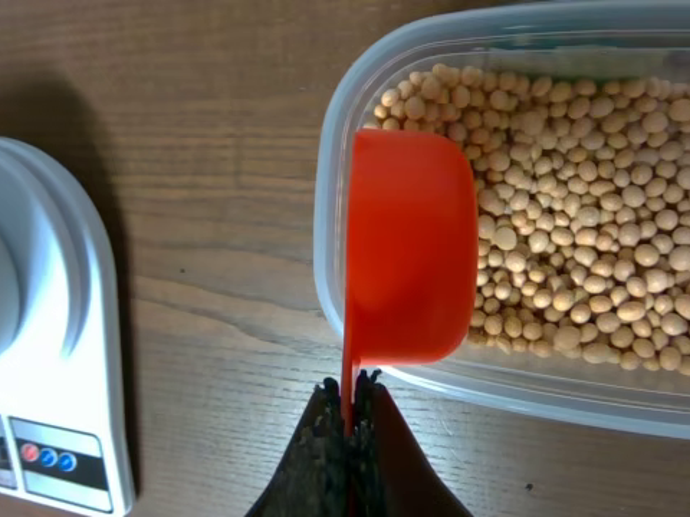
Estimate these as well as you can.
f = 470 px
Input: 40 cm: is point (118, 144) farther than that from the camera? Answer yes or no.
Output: no
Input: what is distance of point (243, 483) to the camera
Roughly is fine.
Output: 10 in
